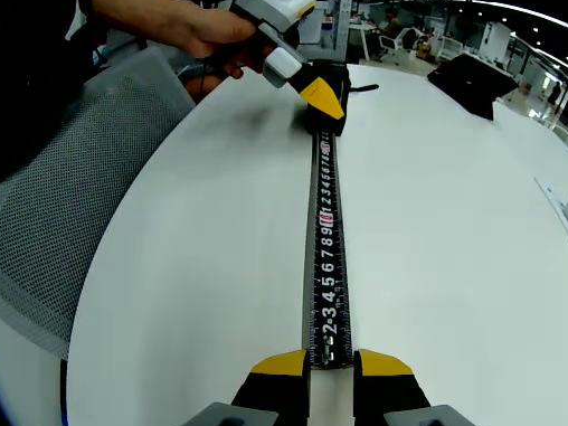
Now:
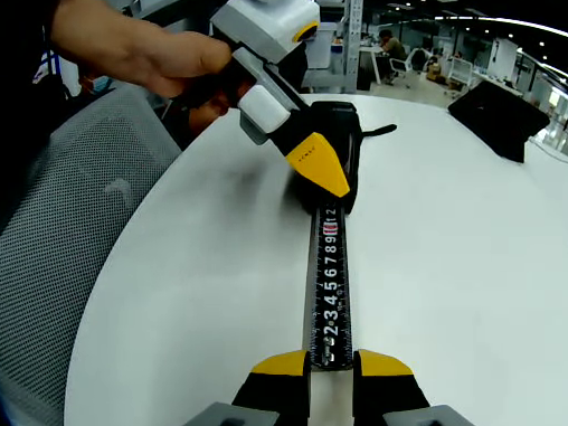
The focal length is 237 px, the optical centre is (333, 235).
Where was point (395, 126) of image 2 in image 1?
[377, 86]
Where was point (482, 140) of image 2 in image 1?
[456, 101]
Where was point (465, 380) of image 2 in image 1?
[437, 242]
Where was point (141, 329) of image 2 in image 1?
[172, 216]
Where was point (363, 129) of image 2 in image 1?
[351, 85]
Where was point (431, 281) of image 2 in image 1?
[403, 177]
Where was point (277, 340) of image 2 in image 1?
[289, 205]
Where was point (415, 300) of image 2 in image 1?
[391, 186]
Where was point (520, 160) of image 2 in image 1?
[490, 117]
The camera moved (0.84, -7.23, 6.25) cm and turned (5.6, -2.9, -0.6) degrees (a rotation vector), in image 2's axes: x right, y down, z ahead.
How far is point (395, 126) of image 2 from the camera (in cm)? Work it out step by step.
In image 1: (377, 86)
Lens distortion: too large to triangulate
Estimated depth: about 35.4 cm
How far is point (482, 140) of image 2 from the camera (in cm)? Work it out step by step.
In image 1: (456, 101)
Lens distortion: too large to triangulate
Estimated depth: about 38.6 cm
